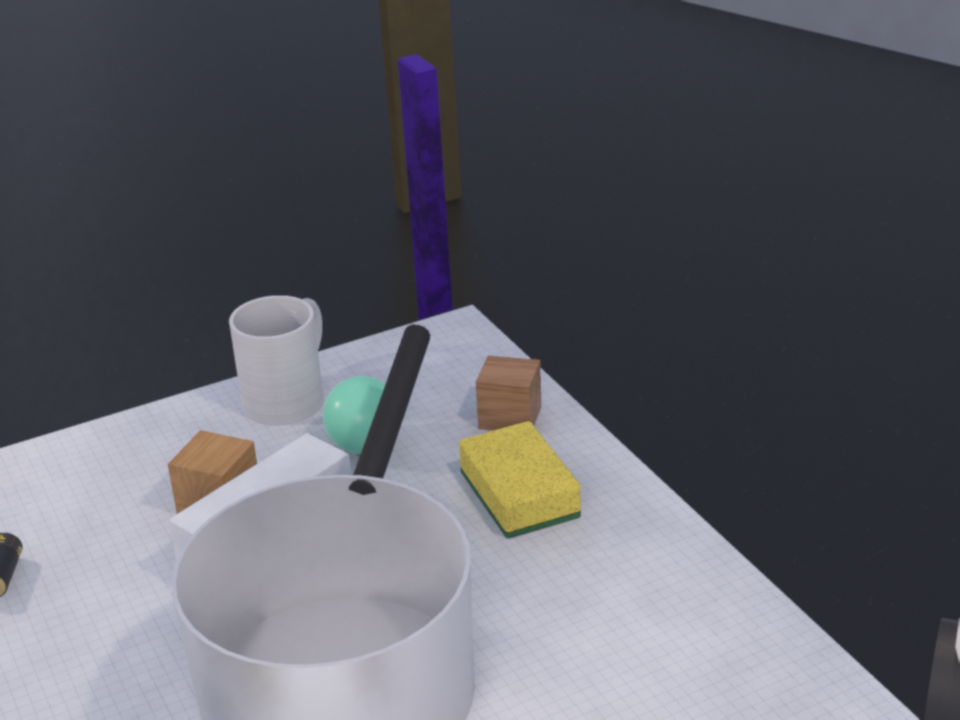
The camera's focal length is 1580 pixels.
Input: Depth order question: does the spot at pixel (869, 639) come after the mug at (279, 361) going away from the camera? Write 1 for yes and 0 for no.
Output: 1
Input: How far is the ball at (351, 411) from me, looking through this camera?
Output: About 1.32 m.
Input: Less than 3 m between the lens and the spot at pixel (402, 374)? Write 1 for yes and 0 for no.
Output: 1
